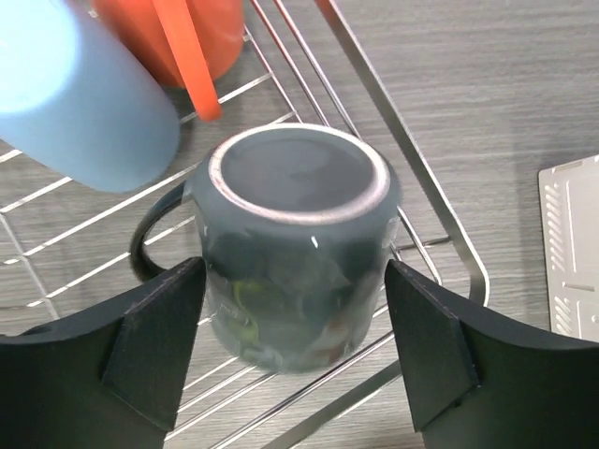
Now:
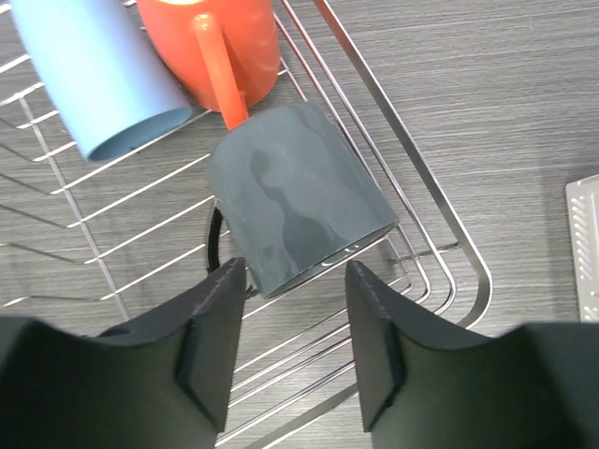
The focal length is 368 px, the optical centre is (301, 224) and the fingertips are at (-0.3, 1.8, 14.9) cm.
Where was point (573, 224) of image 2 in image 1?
[545, 212]
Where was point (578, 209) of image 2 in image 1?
[552, 197]
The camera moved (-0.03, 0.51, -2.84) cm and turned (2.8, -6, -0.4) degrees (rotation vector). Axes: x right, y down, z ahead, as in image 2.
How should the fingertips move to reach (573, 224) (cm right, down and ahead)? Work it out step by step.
Same point in image 1: (545, 212)
Lens distortion: small
Corrected for the turn = (545, 212) rotated by (-2.8, 6, 0.4) degrees = (605, 232)
Disparity in x = 605 − 573 = 32 px
Pixels from centre = 605 − 301 = 304 px
Depth = (focal length × move right − pixels from centre × move ahead) / disparity = (368 × (-0.03) − 304 × (-2.84)) / 32 = (-11.04 − (-863.36)) / 32 = 852.32 / 32 = 26.6 cm
Right of the camera ≈ 20.0 cm
Down from the camera ≈ 0.0 cm
Offset = (right, down, depth) − fingertips = (20.0, 0.0, 26.6) − (-0.3, 1.8, 14.9) = (20.3, -1.8, 11.7) cm
Between the fingers? no
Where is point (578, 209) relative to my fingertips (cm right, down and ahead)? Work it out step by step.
Same point in image 1: (552, 197)
Lens distortion: small
Corrected for the turn = (552, 197) rotated by (-2.8, 6, 0.4) degrees = (612, 216)
Disparity in x = 612 − 578 = 34 px
Pixels from centre = 612 − 301 = 311 px
Depth = (focal length × move right − pixels from centre × move ahead) / disparity = (368 × (-0.03) − 311 × (-2.84)) / 34 = (-11.04 − (-883.24)) / 34 = 872.2 / 34 = 25.7 cm
Right of the camera ≈ 19.7 cm
Down from the camera ≈ -1.1 cm
Offset = (right, down, depth) − fingertips = (19.7, -1.1, 25.7) − (-0.3, 1.8, 14.9) = (20.0, -2.9, 10.8) cm
Between the fingers? no
